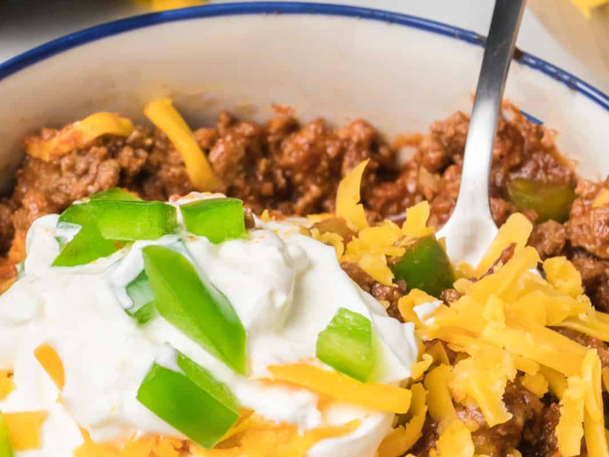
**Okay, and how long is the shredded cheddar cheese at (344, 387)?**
about 23 mm

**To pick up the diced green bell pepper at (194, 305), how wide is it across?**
about 9 mm

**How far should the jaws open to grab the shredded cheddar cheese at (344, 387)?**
about 4 mm

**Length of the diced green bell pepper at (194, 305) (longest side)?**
about 25 mm

